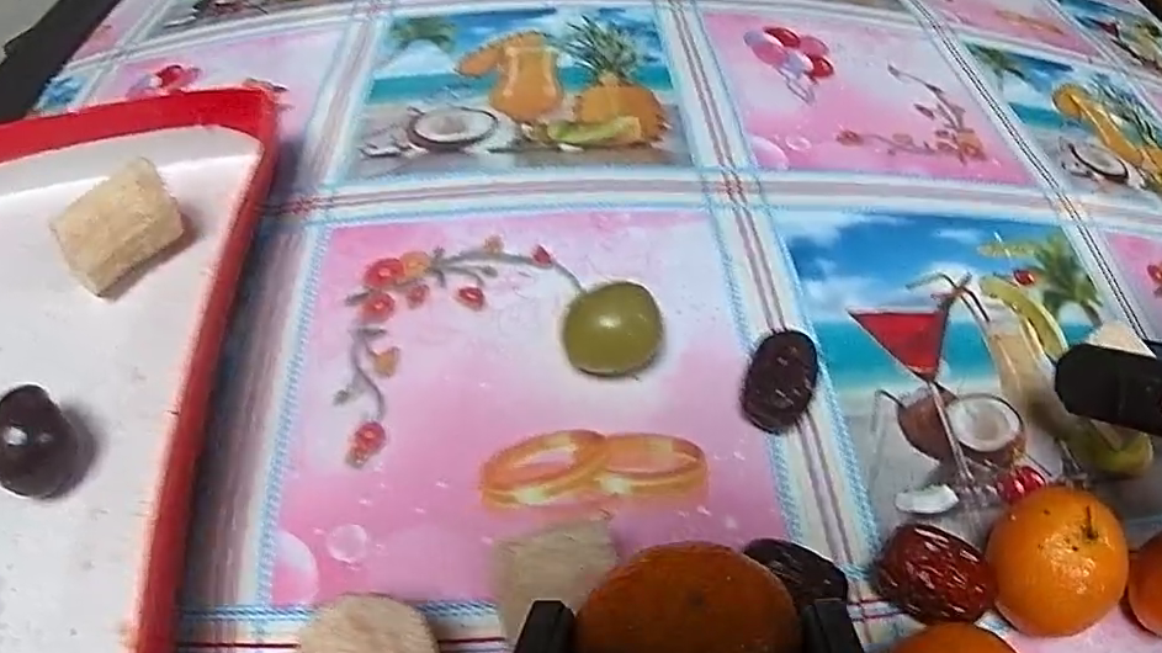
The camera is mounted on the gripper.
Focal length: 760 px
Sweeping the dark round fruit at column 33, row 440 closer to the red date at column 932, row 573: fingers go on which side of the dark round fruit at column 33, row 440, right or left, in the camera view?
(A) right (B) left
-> (B) left
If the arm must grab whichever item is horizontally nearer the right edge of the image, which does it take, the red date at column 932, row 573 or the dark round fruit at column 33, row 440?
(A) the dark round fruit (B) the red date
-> (B) the red date
